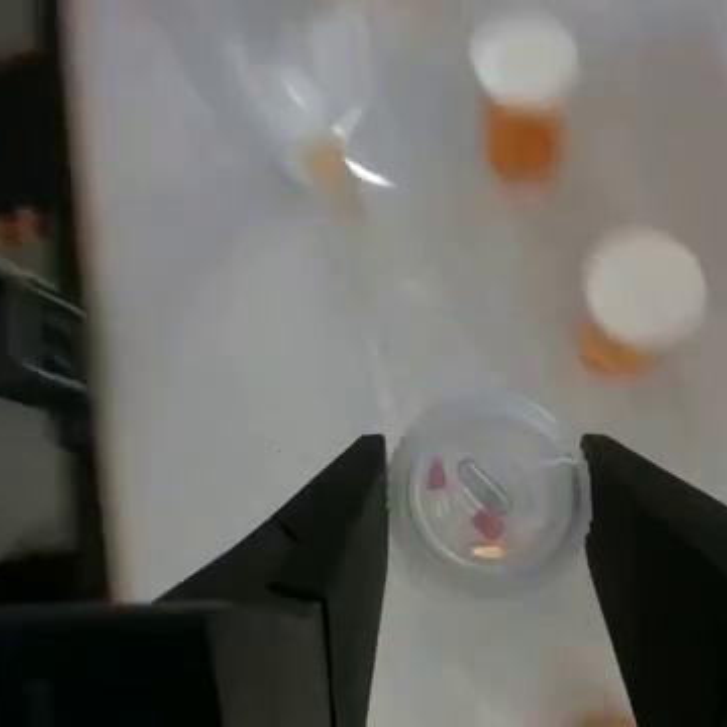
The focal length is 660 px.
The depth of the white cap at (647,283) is 9.8 inches.
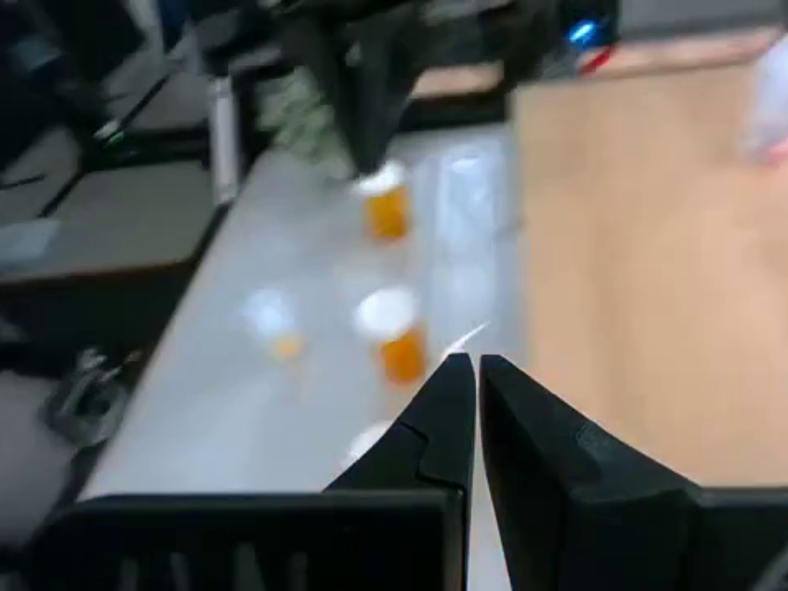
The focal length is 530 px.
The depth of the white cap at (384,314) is 15.6 inches.
